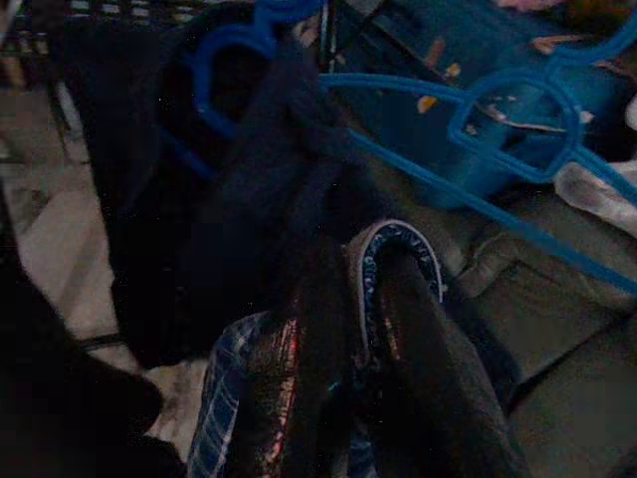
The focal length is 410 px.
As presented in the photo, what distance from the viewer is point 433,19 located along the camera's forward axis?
627mm

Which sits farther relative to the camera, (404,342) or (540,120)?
(540,120)

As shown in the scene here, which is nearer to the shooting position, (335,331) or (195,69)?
(335,331)

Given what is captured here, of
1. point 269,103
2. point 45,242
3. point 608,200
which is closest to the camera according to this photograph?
point 269,103

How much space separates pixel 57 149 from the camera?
106.0cm

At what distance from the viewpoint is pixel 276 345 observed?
0.062 meters

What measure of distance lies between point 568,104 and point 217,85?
0.225m

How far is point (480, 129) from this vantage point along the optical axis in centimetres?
57.6

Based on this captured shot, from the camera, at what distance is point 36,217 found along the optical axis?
37.08 inches

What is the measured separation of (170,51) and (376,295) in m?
0.186

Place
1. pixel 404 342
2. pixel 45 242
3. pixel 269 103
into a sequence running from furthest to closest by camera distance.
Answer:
pixel 45 242 → pixel 269 103 → pixel 404 342

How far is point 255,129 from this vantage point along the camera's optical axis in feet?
0.602

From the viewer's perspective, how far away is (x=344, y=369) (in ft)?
0.197

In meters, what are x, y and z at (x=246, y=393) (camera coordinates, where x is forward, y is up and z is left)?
(0.061, -0.023, 0.011)

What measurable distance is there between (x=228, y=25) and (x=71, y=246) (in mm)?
902

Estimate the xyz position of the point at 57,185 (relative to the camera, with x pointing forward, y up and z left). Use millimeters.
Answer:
(1019, 133, 671)

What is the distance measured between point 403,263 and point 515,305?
637 millimetres

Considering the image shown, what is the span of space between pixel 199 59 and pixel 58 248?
2.903ft

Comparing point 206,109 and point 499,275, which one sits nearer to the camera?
point 206,109

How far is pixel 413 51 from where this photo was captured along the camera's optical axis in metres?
0.663

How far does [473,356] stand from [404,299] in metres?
0.014

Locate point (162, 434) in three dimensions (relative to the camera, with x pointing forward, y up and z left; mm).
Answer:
(733, -358, 290)

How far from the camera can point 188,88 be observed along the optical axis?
216 millimetres
